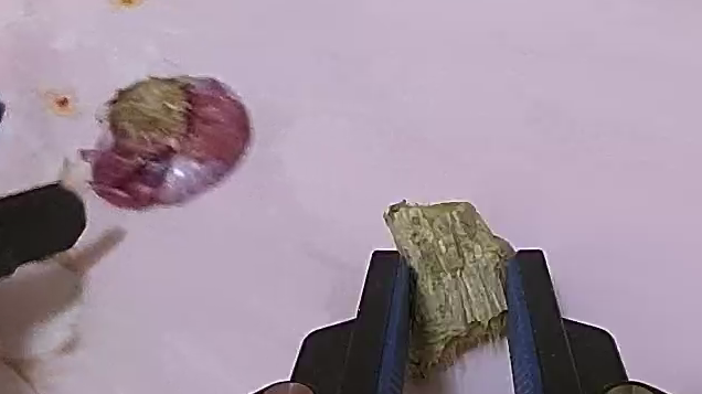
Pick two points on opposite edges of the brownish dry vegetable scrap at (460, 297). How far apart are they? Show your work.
Real span ≈ 2.9 cm
Endpoints: (444, 204), (469, 349)
Span in the image = √((469 - 444)² + (349 - 204)²) = 147 px
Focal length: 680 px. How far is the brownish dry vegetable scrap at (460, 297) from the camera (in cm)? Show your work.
Distance from the camera = focal length · real span / span in the image = 680 · 2.9 / 147 = 13.4 cm
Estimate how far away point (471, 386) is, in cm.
11.8
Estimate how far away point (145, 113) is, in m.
0.179
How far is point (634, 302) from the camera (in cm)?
12.3
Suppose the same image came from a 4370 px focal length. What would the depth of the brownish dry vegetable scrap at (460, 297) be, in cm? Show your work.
Distance from the camera = focal length · real span / span in the image = 4370 · 2.9 / 147 = 86.2 cm
